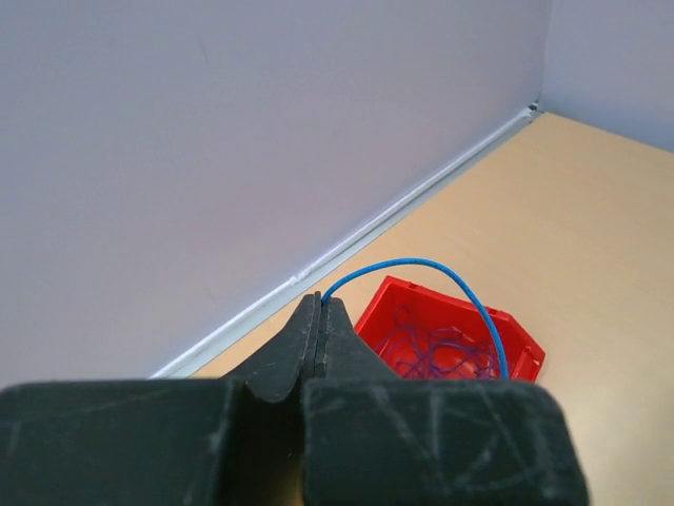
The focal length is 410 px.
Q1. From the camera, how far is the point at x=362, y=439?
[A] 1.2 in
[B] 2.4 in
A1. [A] 1.2 in

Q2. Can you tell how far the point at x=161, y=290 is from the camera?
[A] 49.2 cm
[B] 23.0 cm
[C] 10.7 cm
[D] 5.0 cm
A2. [A] 49.2 cm

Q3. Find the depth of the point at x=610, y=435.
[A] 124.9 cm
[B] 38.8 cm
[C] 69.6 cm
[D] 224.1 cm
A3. [B] 38.8 cm

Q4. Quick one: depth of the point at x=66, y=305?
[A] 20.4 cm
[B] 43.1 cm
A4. [B] 43.1 cm

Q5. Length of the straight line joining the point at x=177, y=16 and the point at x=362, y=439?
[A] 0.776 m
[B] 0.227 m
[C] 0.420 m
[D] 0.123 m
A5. [C] 0.420 m

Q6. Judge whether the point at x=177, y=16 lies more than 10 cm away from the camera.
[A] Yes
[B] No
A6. [A] Yes

